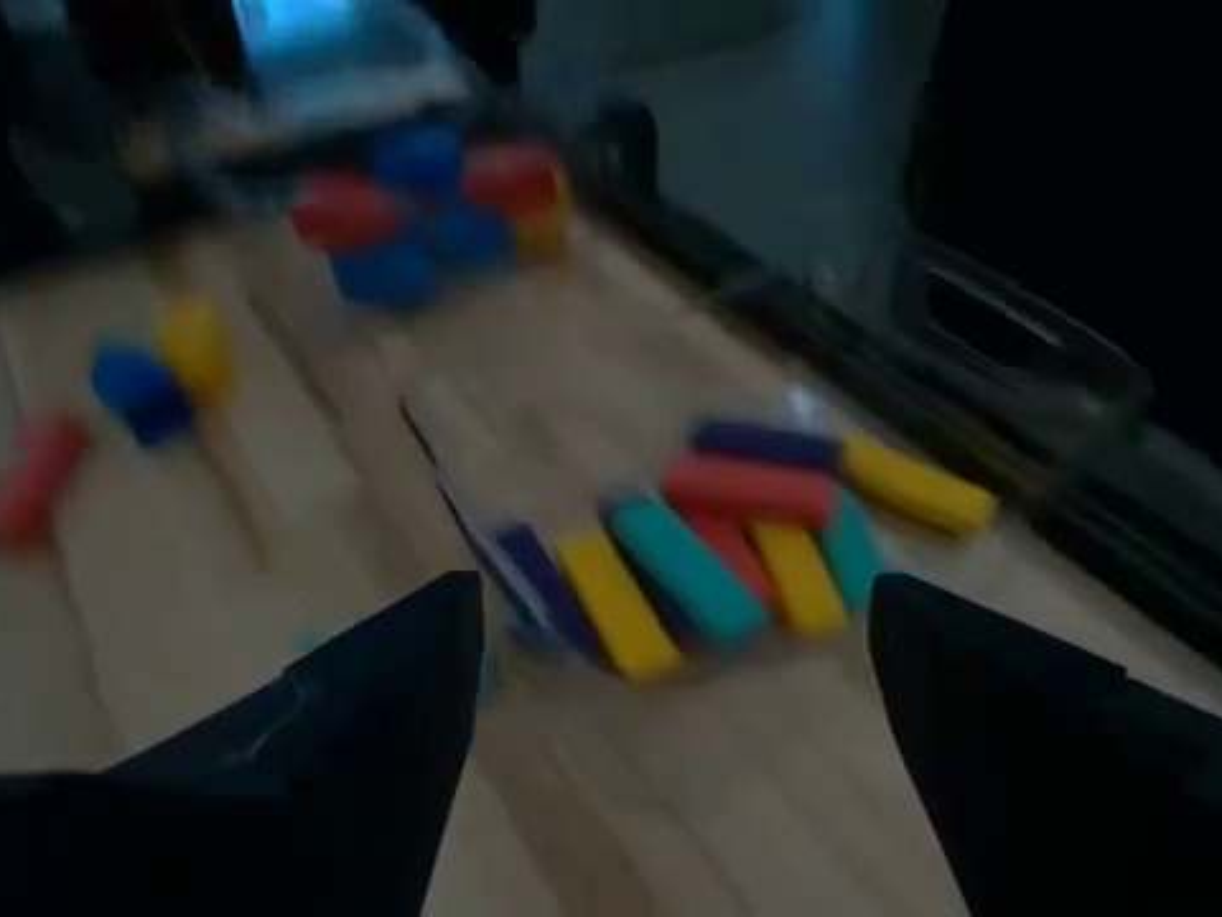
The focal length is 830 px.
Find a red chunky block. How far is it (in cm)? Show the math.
Pixel: (737, 487)
Endpoints: (666, 478), (832, 504)
Apparent size = sqrt((832 - 666)^2 + (504 - 478)^2) = 168 px
Actual size: about 7.4 cm
Distance = focal length * actual size / apparent size = 830 * 7.4 / 168 = 36.6 cm
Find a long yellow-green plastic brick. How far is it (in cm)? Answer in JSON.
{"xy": [645, 658], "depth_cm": 32.6}
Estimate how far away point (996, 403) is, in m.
0.418
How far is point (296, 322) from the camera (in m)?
0.517
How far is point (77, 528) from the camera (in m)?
0.397
